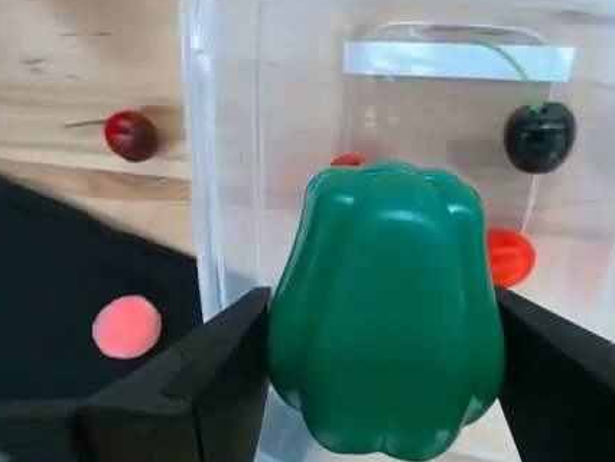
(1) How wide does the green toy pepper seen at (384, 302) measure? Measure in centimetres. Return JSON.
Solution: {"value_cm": 4.2}
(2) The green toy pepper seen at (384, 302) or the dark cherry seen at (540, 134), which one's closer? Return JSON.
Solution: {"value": "green toy pepper"}
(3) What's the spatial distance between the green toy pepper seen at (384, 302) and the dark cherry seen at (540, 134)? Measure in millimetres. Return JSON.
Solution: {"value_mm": 110}
